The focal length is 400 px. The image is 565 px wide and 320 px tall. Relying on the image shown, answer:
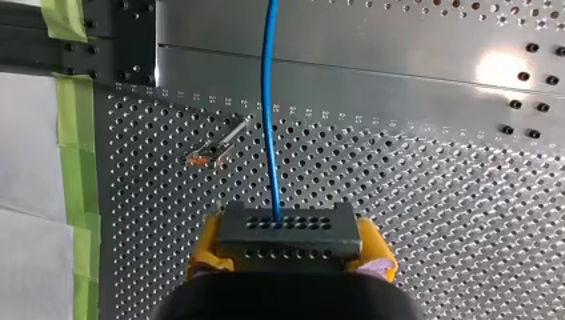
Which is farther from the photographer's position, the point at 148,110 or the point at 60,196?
the point at 60,196

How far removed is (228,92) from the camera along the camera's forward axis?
48.7cm

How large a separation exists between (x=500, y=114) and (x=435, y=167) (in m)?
0.091

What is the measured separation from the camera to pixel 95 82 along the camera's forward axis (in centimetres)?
50.5

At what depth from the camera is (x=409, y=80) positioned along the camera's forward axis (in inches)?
17.94

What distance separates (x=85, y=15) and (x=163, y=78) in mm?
114

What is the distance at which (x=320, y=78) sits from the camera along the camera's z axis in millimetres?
467

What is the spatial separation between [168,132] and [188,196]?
0.089m

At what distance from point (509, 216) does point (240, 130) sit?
0.346m

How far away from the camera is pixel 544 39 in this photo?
1.393ft

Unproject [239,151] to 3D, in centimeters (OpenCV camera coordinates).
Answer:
(-5.7, -2.5, 51.0)

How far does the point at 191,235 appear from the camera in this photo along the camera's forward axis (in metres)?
0.558

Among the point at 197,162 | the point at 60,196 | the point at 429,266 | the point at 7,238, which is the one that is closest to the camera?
the point at 197,162

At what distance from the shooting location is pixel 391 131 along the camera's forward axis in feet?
1.565

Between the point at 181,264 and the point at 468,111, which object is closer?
the point at 468,111

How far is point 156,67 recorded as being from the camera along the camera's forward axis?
0.486 meters

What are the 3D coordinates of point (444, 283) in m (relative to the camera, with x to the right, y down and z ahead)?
(0.211, 0.148, 0.532)

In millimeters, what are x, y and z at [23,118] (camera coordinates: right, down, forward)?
(-346, -71, 534)

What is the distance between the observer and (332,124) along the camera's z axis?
0.483 metres

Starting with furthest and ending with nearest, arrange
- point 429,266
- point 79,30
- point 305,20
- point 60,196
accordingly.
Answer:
point 60,196 > point 429,266 > point 79,30 > point 305,20

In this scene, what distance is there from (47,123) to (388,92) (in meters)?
0.439

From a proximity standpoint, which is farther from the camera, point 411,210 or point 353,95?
point 411,210

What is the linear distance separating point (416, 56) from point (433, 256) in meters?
0.254
